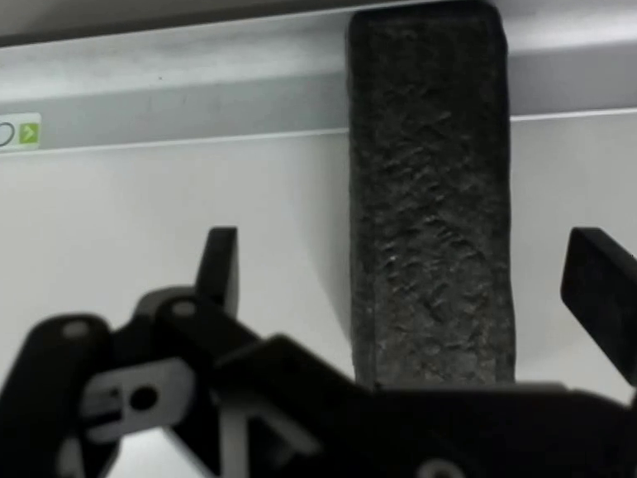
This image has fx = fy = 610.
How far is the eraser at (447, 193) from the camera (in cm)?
18.7
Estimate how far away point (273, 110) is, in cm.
24.5
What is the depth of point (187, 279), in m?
0.253
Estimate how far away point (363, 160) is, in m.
0.193
